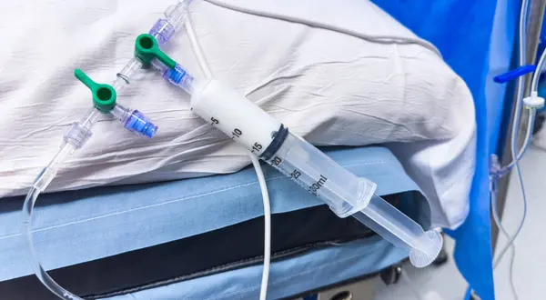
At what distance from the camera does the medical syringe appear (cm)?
31.7
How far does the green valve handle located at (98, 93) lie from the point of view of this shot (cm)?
28.6
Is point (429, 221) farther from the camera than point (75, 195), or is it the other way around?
point (429, 221)
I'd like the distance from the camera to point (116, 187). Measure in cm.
32.1
